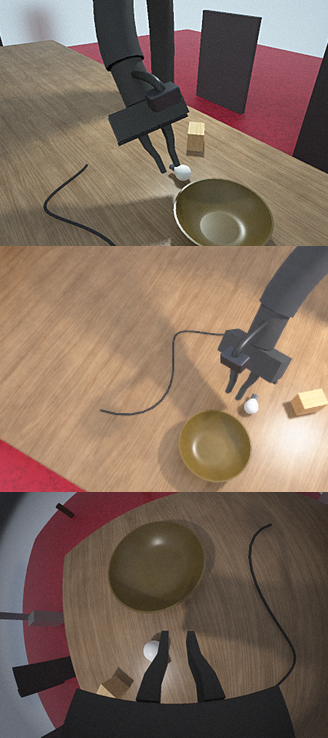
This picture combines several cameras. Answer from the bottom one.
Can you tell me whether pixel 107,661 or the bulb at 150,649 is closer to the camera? Comparing pixel 107,661 and the bulb at 150,649, the smaller distance from the camera belongs to the bulb at 150,649.
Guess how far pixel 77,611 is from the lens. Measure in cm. Pixel 77,611 is at a depth of 25.5 cm.
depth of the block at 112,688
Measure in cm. The distance from the camera to the block at 112,688 is 18.5 cm.
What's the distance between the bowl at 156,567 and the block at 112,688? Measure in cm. From the bowl at 156,567 to the block at 112,688 it is 22.1 cm.
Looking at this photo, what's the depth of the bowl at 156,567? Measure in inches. Relative to the camera, the bowl at 156,567 sits at a depth of 8.0 in.
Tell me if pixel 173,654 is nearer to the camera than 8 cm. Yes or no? No.
